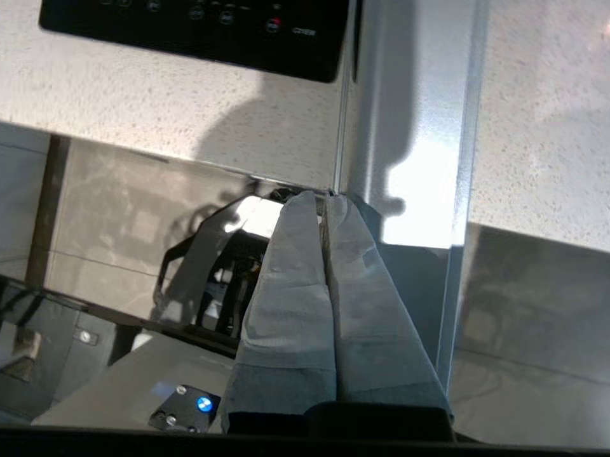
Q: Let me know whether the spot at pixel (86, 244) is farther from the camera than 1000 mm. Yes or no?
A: yes
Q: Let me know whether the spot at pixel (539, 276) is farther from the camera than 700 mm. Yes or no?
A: yes
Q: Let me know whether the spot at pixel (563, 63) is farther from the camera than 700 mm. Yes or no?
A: no
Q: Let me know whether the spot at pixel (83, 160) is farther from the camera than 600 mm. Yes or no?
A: yes
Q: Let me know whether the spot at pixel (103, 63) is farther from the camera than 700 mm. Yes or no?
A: no
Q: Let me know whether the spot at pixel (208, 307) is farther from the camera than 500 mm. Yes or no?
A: yes
